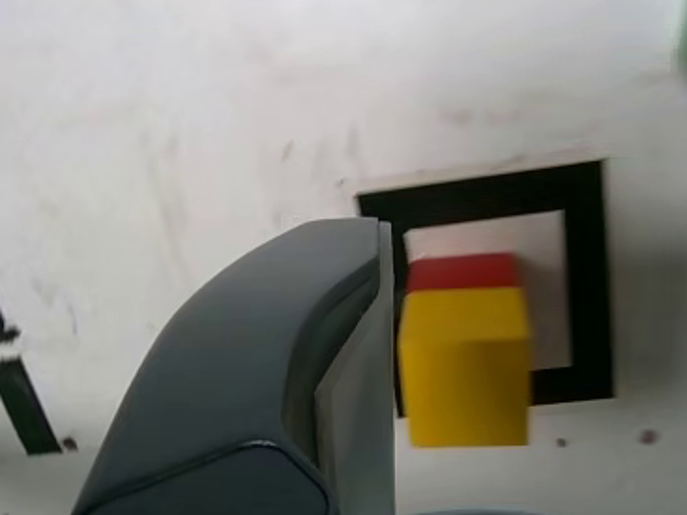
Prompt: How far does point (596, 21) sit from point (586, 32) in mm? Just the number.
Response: 5

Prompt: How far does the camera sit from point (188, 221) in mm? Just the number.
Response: 307

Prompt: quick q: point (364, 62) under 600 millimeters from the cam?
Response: yes

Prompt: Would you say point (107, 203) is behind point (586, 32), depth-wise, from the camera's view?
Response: yes

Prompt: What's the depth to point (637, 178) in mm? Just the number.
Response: 277

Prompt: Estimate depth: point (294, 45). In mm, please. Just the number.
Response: 277

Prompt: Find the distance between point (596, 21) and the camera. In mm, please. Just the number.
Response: 259

